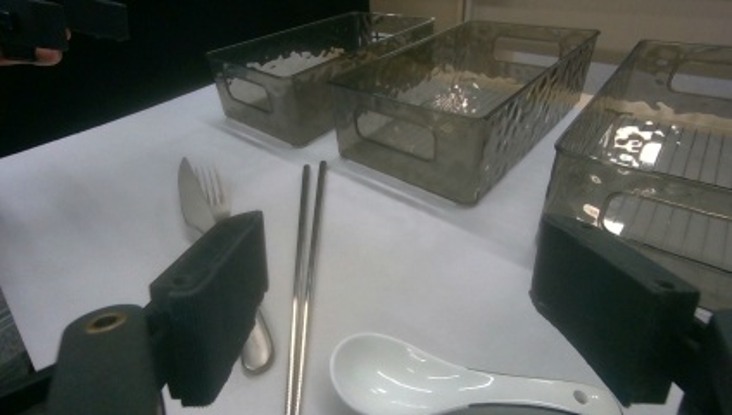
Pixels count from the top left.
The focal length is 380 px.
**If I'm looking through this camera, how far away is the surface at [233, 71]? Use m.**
About 0.405 metres

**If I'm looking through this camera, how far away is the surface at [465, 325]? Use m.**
About 0.216 metres

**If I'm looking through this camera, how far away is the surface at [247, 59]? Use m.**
About 0.473 metres

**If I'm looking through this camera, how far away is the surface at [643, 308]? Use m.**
About 0.061 metres

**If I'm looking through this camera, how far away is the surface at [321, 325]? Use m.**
About 0.224 metres

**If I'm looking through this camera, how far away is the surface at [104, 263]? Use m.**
About 0.283 metres

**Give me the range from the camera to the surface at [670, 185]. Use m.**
About 0.186 metres

